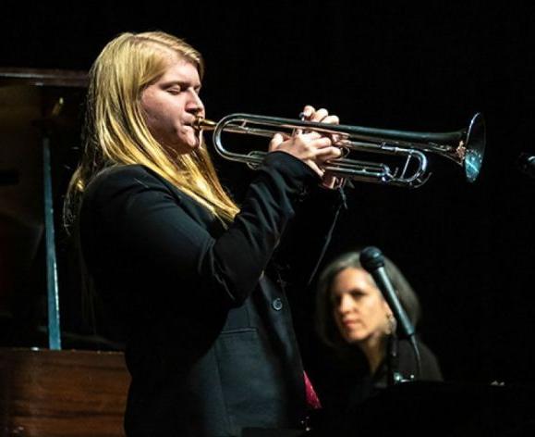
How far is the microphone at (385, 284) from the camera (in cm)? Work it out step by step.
Opposite edges: (366, 247), (410, 337)
Physical size across the line of sight ~ 32.0 cm
Size in pixels = sqrt((410 - 366)**2 + (337 - 247)**2) = 100 px
Focal length ~ 2370 px
Depth = focal length * physical size / size in pixels = 2370 * 32.0 / 100 = 758.4 cm
